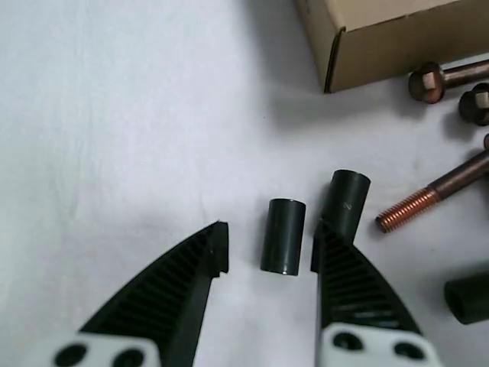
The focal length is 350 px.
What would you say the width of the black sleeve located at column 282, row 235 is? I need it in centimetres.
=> 1.7 cm
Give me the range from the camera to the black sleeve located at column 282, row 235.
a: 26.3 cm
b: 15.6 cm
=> b
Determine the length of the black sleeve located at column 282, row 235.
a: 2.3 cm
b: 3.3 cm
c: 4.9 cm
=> b
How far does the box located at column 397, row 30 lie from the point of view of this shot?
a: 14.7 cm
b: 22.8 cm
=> a
